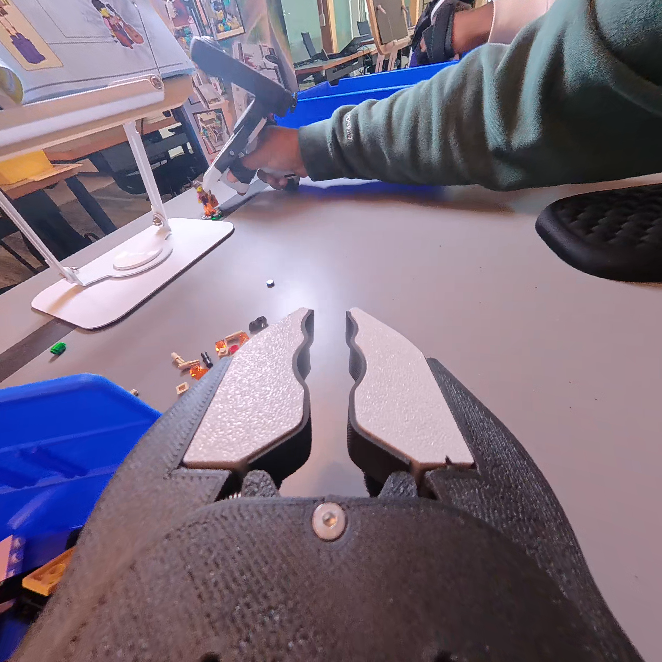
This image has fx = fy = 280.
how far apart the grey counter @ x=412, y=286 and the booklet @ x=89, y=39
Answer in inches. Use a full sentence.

The booklet @ x=89, y=39 lies at a distance from the grey counter @ x=412, y=286 of about 14.5 inches.

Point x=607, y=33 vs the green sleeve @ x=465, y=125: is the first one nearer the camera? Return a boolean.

True

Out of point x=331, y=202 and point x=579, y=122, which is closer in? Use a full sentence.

Between point x=331, y=202 and point x=579, y=122, the one that comes first in depth is point x=579, y=122.

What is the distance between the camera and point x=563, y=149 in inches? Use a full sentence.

The estimated depth of point x=563, y=149 from the camera is 10.4 inches.

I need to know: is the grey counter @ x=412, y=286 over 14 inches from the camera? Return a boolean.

False

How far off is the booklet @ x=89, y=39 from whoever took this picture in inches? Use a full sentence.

The booklet @ x=89, y=39 has a depth from the camera of 9.9 inches.

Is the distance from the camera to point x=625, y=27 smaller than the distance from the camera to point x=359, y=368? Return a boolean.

False

